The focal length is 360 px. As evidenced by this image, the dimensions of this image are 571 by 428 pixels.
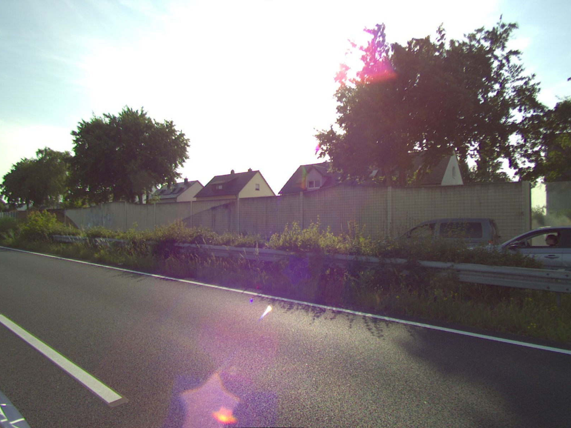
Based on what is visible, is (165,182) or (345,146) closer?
(345,146)

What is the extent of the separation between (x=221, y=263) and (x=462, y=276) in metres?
5.77

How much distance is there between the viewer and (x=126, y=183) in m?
42.2

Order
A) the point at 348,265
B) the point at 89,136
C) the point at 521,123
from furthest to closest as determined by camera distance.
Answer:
the point at 89,136 > the point at 521,123 > the point at 348,265

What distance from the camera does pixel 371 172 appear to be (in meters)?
22.6

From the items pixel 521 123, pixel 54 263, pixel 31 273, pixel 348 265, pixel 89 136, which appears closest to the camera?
pixel 348 265

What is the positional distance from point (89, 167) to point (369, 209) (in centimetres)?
3804

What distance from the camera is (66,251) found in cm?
1549

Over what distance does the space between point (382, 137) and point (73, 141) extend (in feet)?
128

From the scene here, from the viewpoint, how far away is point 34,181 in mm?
67016

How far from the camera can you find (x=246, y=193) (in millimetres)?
59096

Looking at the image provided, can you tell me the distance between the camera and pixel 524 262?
19.3 feet

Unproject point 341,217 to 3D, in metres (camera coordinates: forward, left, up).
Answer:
(21.46, -3.35, -0.22)

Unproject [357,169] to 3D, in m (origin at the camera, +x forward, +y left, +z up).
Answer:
(22.74, -4.53, 2.75)

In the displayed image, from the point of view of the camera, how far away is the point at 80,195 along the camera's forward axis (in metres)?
52.8

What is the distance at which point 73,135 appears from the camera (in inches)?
1716

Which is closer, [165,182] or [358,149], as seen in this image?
[358,149]

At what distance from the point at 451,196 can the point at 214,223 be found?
1790 cm

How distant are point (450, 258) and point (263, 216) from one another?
19778 millimetres

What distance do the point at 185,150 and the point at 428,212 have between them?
37.0 meters

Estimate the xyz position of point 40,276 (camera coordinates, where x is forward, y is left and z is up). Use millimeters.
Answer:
(9175, 6506, -1601)

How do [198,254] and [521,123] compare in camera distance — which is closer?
[198,254]

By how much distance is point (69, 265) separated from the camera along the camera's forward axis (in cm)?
1163
